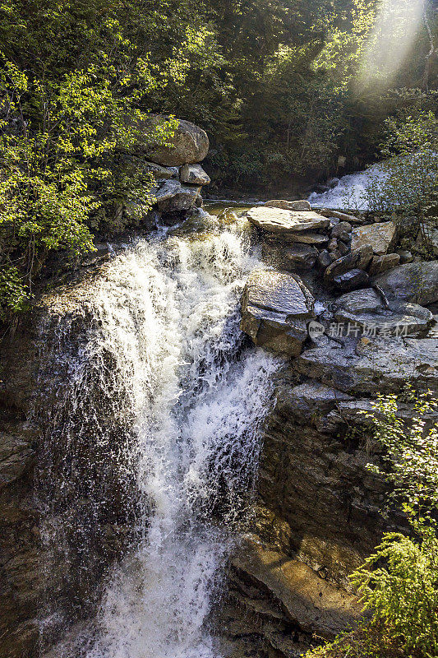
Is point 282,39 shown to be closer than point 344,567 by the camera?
No

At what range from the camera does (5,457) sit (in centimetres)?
520

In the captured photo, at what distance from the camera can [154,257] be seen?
730 centimetres

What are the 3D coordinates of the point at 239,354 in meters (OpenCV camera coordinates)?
(0.38, 0.48, 6.49)

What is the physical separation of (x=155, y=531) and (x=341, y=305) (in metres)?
5.09

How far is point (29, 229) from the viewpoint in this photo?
5160mm

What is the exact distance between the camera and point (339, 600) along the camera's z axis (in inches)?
187

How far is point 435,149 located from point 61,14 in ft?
25.3

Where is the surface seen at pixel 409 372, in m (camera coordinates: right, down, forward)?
(2.82, 0.64, 5.16)

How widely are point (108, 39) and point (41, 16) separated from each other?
5.24 ft

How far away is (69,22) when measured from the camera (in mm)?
6590

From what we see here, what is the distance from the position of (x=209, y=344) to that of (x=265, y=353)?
3.45 feet

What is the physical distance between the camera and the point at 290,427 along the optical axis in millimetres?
5520

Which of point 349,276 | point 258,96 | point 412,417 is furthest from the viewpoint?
point 258,96

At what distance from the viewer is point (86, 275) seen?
6.43 metres

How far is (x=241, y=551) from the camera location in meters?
5.46

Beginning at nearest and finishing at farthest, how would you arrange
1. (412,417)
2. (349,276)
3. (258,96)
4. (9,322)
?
(412,417) < (9,322) < (349,276) < (258,96)

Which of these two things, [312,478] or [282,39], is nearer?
[312,478]

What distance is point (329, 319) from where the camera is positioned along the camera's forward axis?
6535 millimetres

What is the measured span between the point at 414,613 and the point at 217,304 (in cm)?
508

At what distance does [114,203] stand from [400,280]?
20.0 feet

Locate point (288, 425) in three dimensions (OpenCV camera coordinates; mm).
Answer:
(1097, 1534, 5547)

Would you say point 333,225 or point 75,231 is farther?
point 333,225
